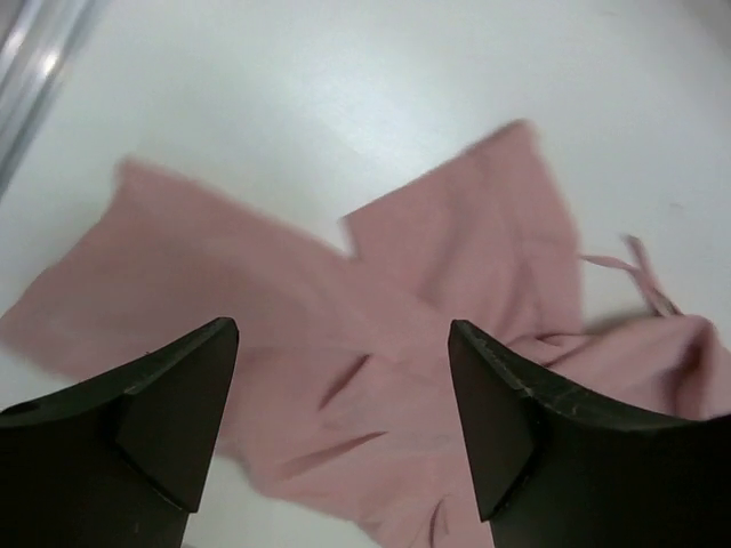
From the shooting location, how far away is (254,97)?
0.343 meters

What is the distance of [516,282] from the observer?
39.9 cm

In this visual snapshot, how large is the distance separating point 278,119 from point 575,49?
0.260 m

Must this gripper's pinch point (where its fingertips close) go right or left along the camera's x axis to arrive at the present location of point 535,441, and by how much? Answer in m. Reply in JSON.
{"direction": "right", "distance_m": 0.036}

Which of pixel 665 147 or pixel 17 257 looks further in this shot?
pixel 665 147

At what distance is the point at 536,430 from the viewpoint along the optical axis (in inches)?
3.03

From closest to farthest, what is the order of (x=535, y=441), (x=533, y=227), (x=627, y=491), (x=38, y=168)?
(x=627, y=491) → (x=535, y=441) → (x=38, y=168) → (x=533, y=227)

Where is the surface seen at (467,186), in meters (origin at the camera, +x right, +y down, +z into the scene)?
(0.091, -0.075, 0.367)

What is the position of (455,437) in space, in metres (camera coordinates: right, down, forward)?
(0.096, 0.156, 0.437)

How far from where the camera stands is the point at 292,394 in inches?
15.30

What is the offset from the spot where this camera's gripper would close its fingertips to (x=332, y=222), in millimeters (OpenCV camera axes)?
(-15, -64, 225)

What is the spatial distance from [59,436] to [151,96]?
12.97 inches

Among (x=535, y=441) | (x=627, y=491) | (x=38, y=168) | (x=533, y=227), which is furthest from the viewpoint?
(x=533, y=227)

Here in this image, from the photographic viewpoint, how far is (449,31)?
14.10 inches

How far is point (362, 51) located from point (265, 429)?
0.320 meters

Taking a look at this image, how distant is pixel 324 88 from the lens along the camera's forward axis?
1.152 ft

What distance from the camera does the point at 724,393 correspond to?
463 mm

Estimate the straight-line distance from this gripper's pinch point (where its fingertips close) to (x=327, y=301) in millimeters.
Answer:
231

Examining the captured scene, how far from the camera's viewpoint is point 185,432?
108mm

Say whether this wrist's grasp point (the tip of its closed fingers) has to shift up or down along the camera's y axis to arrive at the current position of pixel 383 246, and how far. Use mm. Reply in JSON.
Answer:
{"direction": "up", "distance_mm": 43}

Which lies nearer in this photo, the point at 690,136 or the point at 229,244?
the point at 229,244

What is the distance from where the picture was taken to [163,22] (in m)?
0.322

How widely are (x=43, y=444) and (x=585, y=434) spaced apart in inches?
2.90

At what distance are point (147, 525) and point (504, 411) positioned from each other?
0.077m

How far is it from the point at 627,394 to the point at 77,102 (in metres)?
0.546

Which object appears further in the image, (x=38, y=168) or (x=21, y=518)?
(x=38, y=168)

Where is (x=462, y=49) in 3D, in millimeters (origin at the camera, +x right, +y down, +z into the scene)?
(86, -187, 363)
